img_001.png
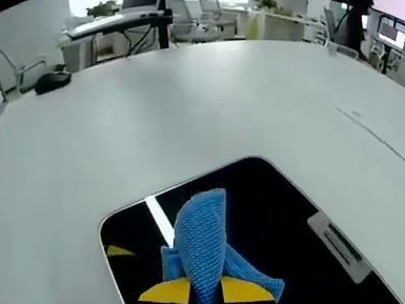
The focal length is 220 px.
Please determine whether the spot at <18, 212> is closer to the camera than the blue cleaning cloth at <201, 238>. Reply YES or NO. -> NO
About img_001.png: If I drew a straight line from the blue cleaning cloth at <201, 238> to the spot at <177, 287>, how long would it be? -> The distance is about 3 cm.
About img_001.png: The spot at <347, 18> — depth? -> The depth is 148 cm.
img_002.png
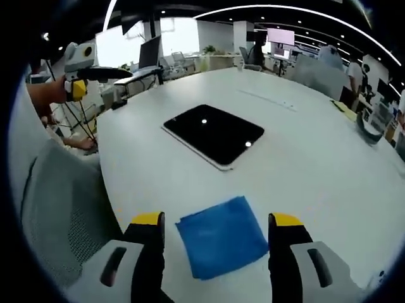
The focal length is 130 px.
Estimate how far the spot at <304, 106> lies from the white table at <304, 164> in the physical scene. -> roughly 36 cm
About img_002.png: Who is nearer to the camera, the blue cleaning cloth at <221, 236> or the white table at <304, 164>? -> the blue cleaning cloth
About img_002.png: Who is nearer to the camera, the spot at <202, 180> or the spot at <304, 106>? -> It's the spot at <202, 180>.
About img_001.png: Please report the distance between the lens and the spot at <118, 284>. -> Its depth is about 12 cm.
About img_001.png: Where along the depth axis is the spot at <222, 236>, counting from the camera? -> 11 cm from the camera.
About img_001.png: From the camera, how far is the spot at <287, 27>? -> Roughly 329 cm from the viewpoint.
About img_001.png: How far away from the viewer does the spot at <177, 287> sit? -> I'd say 8 cm.
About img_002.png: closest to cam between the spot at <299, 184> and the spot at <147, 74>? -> The spot at <299, 184> is closer.
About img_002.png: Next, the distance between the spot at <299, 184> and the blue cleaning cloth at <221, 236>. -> It's about 16 cm.
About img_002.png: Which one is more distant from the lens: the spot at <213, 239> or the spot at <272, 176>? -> Looks like the spot at <272, 176>.
